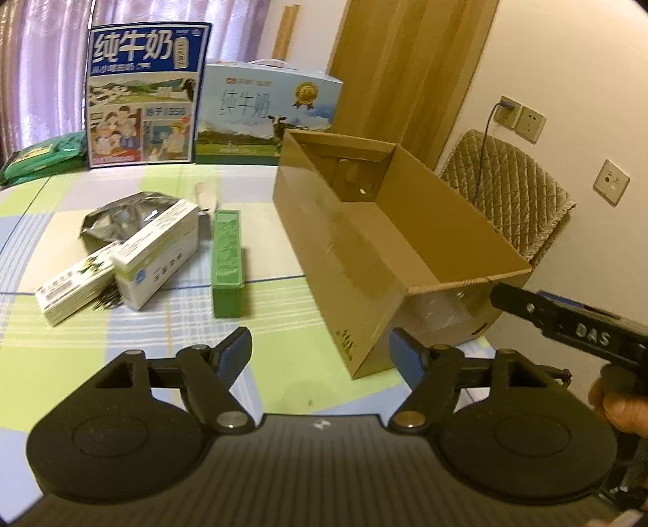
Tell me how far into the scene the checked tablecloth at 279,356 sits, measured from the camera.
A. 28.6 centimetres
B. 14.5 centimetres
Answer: A
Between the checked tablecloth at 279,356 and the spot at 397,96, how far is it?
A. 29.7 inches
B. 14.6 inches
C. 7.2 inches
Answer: A
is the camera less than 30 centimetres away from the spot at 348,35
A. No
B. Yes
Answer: A
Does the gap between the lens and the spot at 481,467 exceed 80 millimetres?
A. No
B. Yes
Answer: A
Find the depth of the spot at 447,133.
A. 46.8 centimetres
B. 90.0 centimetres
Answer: B
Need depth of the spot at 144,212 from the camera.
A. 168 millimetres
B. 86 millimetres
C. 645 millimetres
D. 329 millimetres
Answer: D
